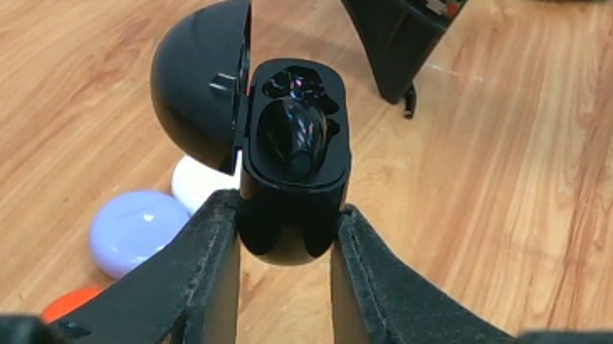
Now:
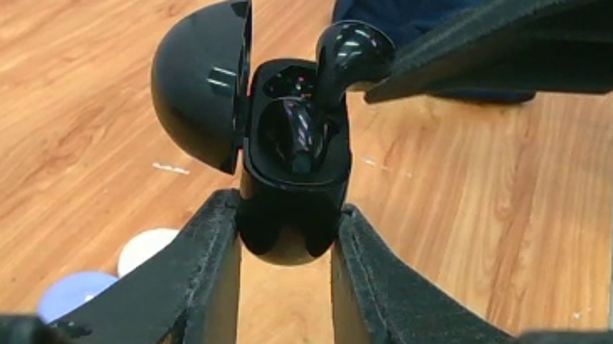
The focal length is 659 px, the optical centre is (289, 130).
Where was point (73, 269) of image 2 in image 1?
[125, 188]
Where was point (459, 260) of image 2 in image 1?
[538, 171]
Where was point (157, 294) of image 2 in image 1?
on the gripper
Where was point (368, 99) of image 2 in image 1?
moved
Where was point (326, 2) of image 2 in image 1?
out of view
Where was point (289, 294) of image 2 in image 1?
hidden
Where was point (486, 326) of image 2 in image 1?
on the gripper
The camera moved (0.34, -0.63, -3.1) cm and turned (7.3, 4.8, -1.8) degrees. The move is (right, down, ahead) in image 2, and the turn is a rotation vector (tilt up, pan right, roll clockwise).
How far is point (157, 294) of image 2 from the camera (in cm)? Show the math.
In image 1: it moves with the camera, so can't triangulate
Depth ≈ 8.9 cm
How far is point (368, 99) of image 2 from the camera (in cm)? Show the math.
In image 1: it moved, so can't triangulate
Depth ≈ 15.8 cm
